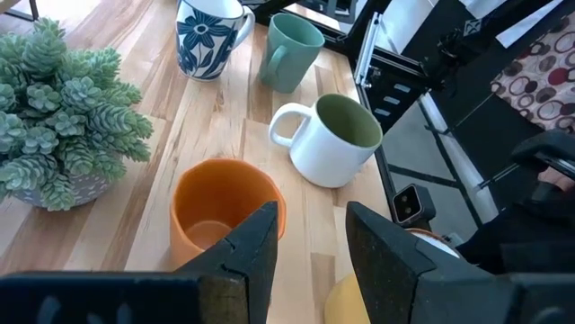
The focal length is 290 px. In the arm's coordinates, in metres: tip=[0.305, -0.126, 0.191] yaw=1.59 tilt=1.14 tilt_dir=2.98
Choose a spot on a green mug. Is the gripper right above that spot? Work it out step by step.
Green mug: at (288, 68)
Going straight down, the gripper lands: below the picture
Error right in the picture ≈ 0.039 m
Error up in the picture ≈ 0.364 m
Picture right, in the arm's axes = (cos(yaw), sin(yaw)) = (cos(1.59), sin(1.59)) = (-0.019, 1.000)
Picture up, in the arm's axes = (-sin(yaw), cos(yaw)) = (-1.000, -0.019)
Move = error right · picture right + error up · picture up = 0.039 · (-0.019, 1.000) + 0.364 · (-1.000, -0.019) = (-0.365, 0.032) m
Goal = tip + move = (0.305, -0.126) + (-0.365, 0.032) = (-0.060, -0.094) m
Distance to move = √((-0.365)² + 0.032²) = 0.366 m
Lined up (within 0.02 m)? 0.366 ≥ 0.02, so no
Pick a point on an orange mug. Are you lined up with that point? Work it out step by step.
Orange mug: at (225, 188)
Going straight down, the gripper lands: below the picture
Error right in the picture ≈ -0.022 m
Error up in the picture ≈ 0.103 m
Picture right, in the arm's axes = (cos(yaw), sin(yaw)) = (cos(1.59), sin(1.59)) = (-0.019, 1.000)
Picture up, in the arm's axes = (-sin(yaw), cos(yaw)) = (-1.000, -0.019)
Move = error right · picture right + error up · picture up = -0.022 · (-0.019, 1.000) + 0.103 · (-1.000, -0.019) = (-0.103, -0.024) m
Goal = tip + move = (0.305, -0.126) + (-0.103, -0.024) = (0.202, -0.150) m
Distance to move = √((-0.103)² + (-0.024)²) = 0.106 m
Lined up (within 0.02 m)? 0.106 ≥ 0.02, so no
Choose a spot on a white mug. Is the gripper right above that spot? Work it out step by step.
White mug: at (334, 142)
Going straight down, the gripper lands: below the picture
Error right in the picture ≈ 0.089 m
Error up in the picture ≈ 0.189 m
Picture right, in the arm's axes = (cos(yaw), sin(yaw)) = (cos(1.59), sin(1.59)) = (-0.019, 1.000)
Picture up, in the arm's axes = (-sin(yaw), cos(yaw)) = (-1.000, -0.019)
Move = error right · picture right + error up · picture up = 0.089 · (-0.019, 1.000) + 0.189 · (-1.000, -0.019) = (-0.191, 0.085) m
Goal = tip + move = (0.305, -0.126) + (-0.191, 0.085) = (0.114, -0.041) m
Distance to move = √((-0.191)² + 0.085²) = 0.209 m
Lined up (within 0.02 m)? 0.209 ≥ 0.02, so no
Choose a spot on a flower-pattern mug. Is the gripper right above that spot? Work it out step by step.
Flower-pattern mug: at (214, 22)
Going straight down, the gripper lands: below the picture
Error right in the picture ≈ -0.081 m
Error up in the picture ≈ 0.320 m
Picture right, in the arm's axes = (cos(yaw), sin(yaw)) = (cos(1.59), sin(1.59)) = (-0.019, 1.000)
Picture up, in the arm's axes = (-sin(yaw), cos(yaw)) = (-1.000, -0.019)
Move = error right · picture right + error up · picture up = -0.081 · (-0.019, 1.000) + 0.320 · (-1.000, -0.019) = (-0.318, -0.087) m
Goal = tip + move = (0.305, -0.126) + (-0.318, -0.087) = (-0.013, -0.213) m
Distance to move = √((-0.318)² + (-0.087)²) = 0.330 m
Lined up (within 0.02 m)? 0.330 ≥ 0.02, so no
